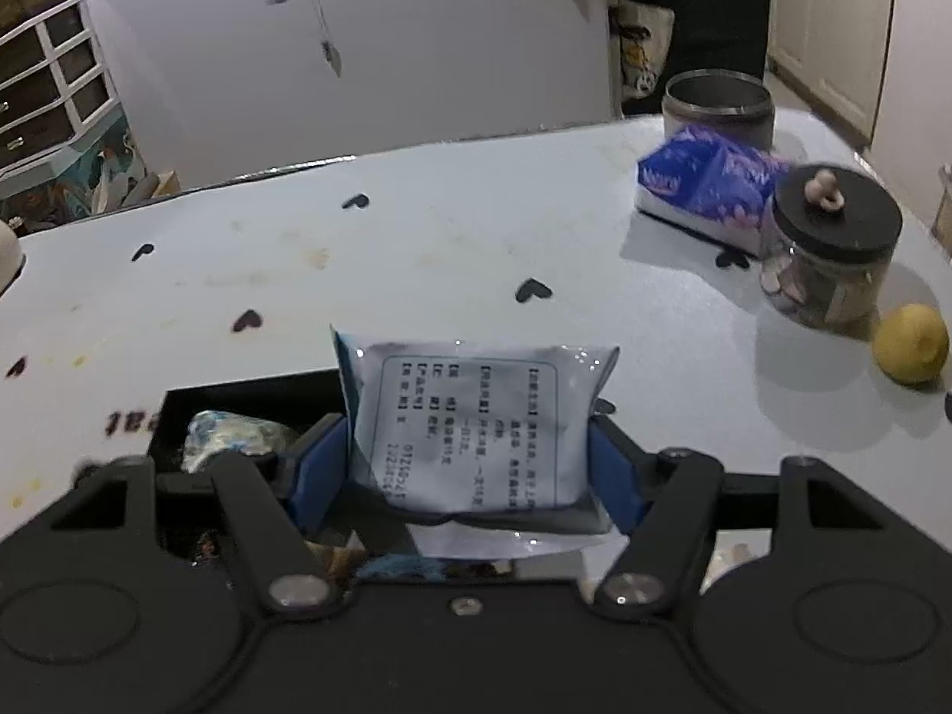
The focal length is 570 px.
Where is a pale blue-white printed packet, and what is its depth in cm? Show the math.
Location: (471, 424)
Edges: (469, 517), (477, 346)
Size in the image = √((477 - 469)² + (517 - 346)²) = 171 px
Real size ≈ 4.0 cm
Distance from the camera = focal length · real size / size in the image = 570 · 4.0 / 171 = 13.3 cm
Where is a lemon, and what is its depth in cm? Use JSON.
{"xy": [910, 344], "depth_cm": 28.9}
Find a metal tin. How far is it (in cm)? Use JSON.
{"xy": [717, 110], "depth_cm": 47.7}
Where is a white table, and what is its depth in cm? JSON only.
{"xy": [383, 259], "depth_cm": 49.3}
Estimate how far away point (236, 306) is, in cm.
47.7
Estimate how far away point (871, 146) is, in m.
1.652
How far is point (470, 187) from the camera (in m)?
0.557
